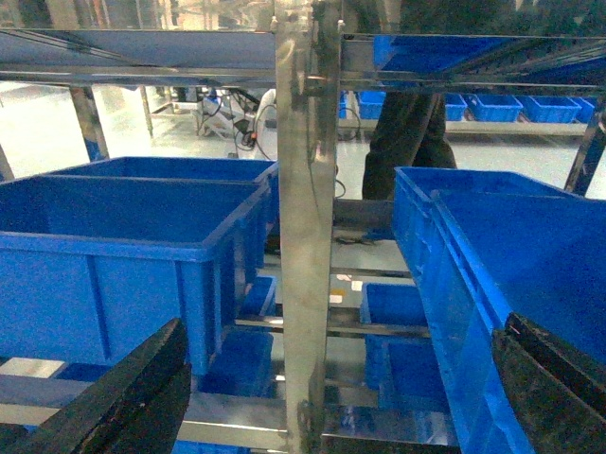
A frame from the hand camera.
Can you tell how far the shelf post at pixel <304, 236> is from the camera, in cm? 27.5 cm
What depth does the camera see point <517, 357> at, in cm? 9.2 cm
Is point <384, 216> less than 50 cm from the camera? no
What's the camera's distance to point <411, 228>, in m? 0.787 m
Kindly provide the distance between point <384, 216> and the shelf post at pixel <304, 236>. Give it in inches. 33.4 in
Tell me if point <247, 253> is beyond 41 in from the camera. no
